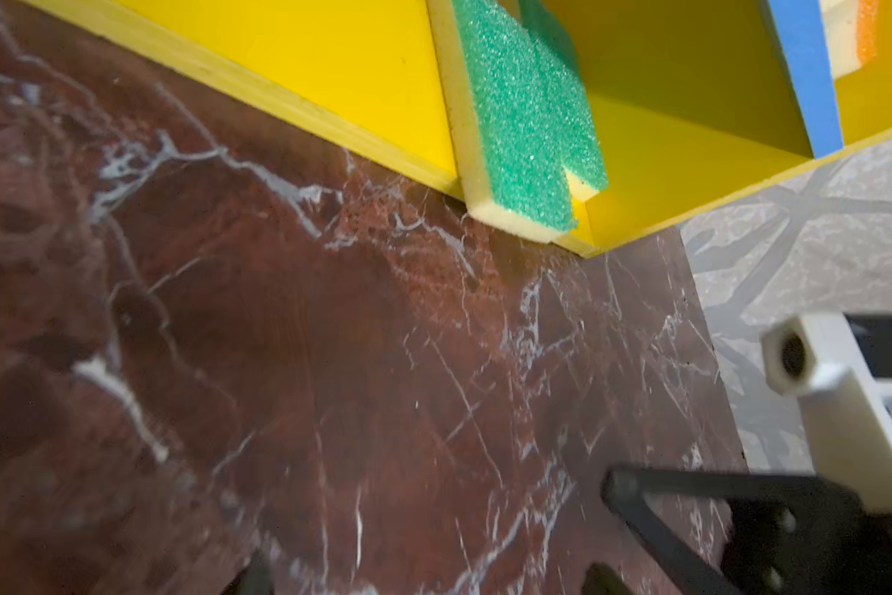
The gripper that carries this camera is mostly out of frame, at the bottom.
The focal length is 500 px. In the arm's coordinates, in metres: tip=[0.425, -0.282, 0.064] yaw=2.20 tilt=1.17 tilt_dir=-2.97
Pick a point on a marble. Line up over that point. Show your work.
Marble: pixel (112, 341)
Spot straight below the gripper: (283, 593)
Offset right in the picture ≈ -0.053 m
Offset up in the picture ≈ 0.047 m
Picture right, in the arm's axes = (cos(yaw), sin(yaw)) = (cos(2.20), sin(2.20)) = (-0.589, 0.808)
Picture up, in the arm's axes = (-sin(yaw), cos(yaw)) = (-0.808, -0.589)
Move = offset right × picture right + offset up × picture up = -0.053 × (-0.589, 0.808) + 0.047 × (-0.808, -0.589) = (-0.007, -0.071) m
Goal = tip + move = (0.425, -0.282) + (-0.007, -0.071) = (0.418, -0.353) m
Distance to move = √((-0.007)² + (-0.071)²) = 0.071 m
Already lined up (within 0.02 m)? 0.071 ≥ 0.02, so no
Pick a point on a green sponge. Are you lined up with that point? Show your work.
Green sponge: pixel (573, 129)
Spot straight below the gripper: (283, 593)
Offset right in the picture ≈ 0.137 m
Offset up in the picture ≈ 0.231 m
Picture right, in the arm's axes = (cos(yaw), sin(yaw)) = (cos(2.20), sin(2.20)) = (-0.589, 0.808)
Picture up, in the arm's axes = (-sin(yaw), cos(yaw)) = (-0.808, -0.589)
Move = offset right × picture right + offset up × picture up = 0.137 × (-0.589, 0.808) + 0.231 × (-0.808, -0.589) = (-0.267, -0.025) m
Goal = tip + move = (0.425, -0.282) + (-0.267, -0.025) = (0.158, -0.307) m
Distance to move = √((-0.267)² + (-0.025)²) = 0.268 m
Lined up (within 0.02 m)? 0.268 ≥ 0.02, so no
